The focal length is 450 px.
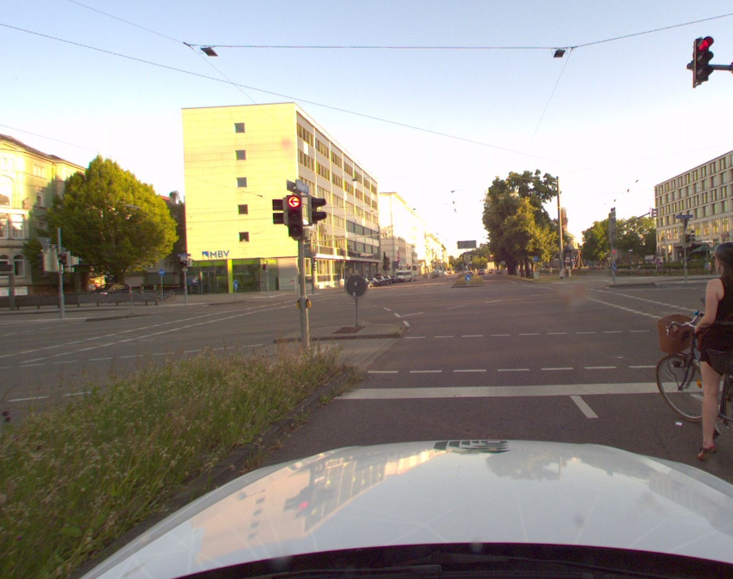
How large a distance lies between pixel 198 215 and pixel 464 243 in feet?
110

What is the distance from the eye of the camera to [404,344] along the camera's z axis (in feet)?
32.9

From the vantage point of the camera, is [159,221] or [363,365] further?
[159,221]

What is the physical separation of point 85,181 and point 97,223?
839 cm

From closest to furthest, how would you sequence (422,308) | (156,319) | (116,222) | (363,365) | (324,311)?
(363,365)
(422,308)
(324,311)
(156,319)
(116,222)

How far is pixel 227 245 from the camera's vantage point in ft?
196

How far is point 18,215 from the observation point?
181 ft

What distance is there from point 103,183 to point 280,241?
60.2 feet

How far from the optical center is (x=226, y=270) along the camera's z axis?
5455cm

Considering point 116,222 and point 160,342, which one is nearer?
point 160,342

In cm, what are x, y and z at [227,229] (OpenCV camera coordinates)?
(-1595, -729, 5956)

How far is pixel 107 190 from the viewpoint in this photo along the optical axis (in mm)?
54148

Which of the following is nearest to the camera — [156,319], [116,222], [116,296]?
[156,319]

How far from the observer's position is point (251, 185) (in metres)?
58.6

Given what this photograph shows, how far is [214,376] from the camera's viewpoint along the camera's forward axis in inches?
269

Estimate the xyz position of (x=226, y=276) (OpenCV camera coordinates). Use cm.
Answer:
(-1468, -146, 5477)

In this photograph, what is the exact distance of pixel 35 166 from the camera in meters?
58.6

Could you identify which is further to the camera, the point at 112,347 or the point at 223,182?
the point at 223,182

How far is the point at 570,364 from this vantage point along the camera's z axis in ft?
22.2

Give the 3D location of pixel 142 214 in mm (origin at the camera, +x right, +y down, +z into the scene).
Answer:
(-23605, -8335, 56079)

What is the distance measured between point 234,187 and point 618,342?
56.1 metres

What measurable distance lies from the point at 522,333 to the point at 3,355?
14264 mm

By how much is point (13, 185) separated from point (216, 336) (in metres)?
53.2
